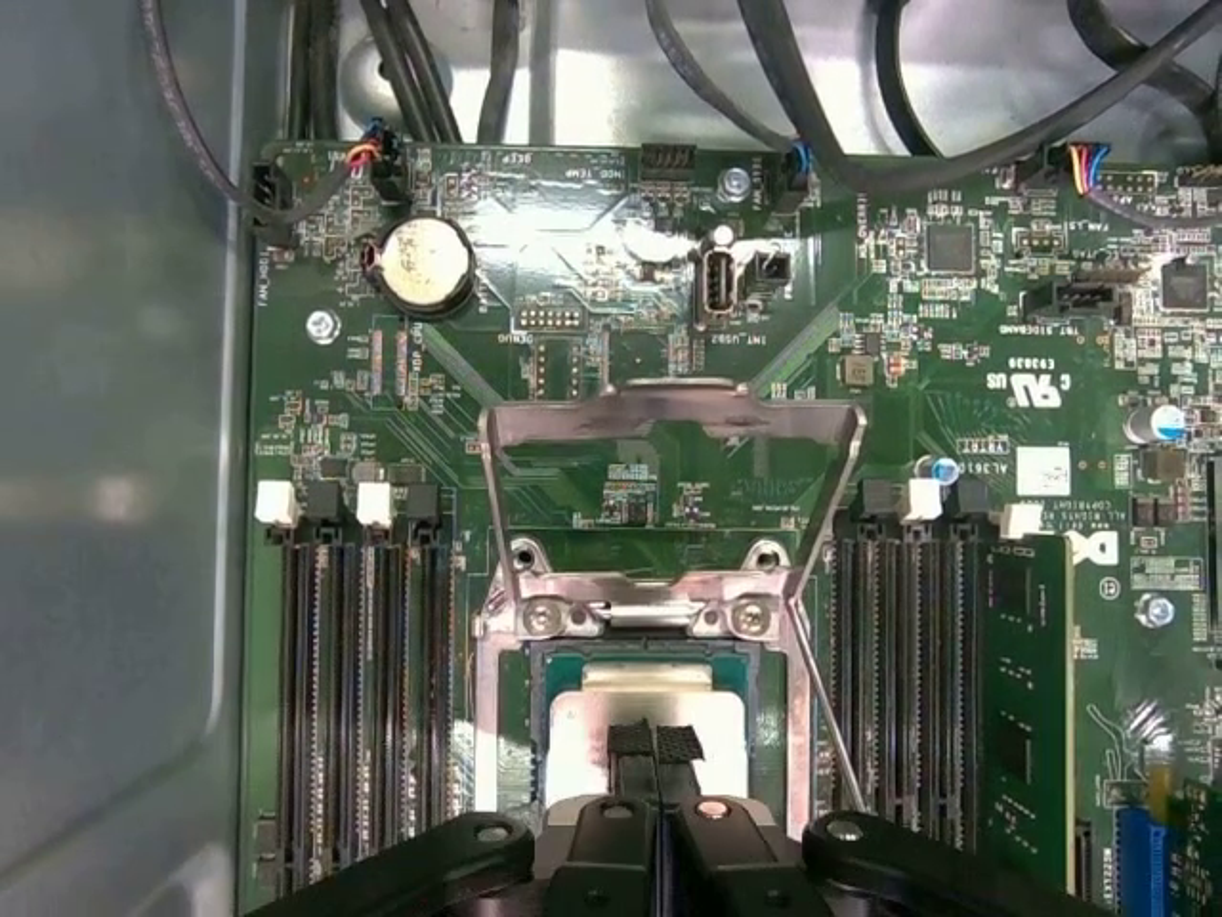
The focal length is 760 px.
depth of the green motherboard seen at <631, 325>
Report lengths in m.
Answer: about 0.176 meters
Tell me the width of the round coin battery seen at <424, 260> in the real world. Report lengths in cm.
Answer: about 2.3 centimeters
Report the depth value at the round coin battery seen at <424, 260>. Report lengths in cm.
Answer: about 16.9 centimeters
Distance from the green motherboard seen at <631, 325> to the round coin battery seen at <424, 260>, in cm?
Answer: about 4.9 centimeters
